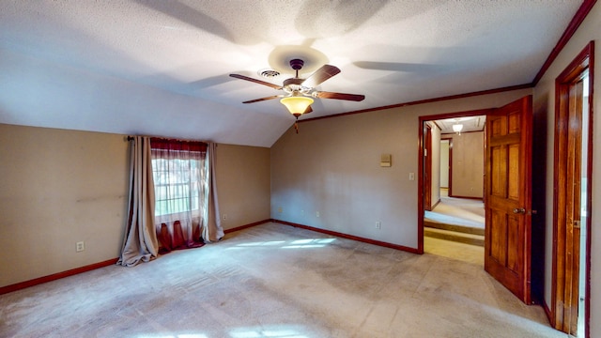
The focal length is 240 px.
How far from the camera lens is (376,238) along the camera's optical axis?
4.14 meters

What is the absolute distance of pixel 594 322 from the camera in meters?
1.37

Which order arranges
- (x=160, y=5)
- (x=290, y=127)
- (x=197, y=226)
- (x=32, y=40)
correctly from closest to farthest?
(x=160, y=5), (x=32, y=40), (x=197, y=226), (x=290, y=127)

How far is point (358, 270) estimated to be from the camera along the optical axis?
3.15 m

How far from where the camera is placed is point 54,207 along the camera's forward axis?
296 centimetres

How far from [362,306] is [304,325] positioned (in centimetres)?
63

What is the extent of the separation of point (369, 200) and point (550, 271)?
7.58 feet

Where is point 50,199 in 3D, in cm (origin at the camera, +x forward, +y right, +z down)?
(292, -301, 37)

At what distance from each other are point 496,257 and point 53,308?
4753 millimetres

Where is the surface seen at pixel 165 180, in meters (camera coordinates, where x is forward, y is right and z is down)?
(3.94, -2.19, 0.19)

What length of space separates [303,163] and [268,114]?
1283mm

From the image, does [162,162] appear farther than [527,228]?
Yes

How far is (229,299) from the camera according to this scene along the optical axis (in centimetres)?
249

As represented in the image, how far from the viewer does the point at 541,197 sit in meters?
2.53

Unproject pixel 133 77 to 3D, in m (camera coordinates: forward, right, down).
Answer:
(2.63, -1.81, -0.99)

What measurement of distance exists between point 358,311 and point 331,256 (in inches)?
52.4

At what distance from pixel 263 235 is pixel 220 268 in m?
1.51

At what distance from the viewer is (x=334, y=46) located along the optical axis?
1946mm

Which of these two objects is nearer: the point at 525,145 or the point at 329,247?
the point at 525,145

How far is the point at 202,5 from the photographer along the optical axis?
57.4 inches

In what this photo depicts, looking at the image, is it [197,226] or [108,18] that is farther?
[197,226]

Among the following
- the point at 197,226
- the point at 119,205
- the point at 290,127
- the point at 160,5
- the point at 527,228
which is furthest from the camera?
the point at 290,127

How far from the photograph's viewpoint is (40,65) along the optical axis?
223cm
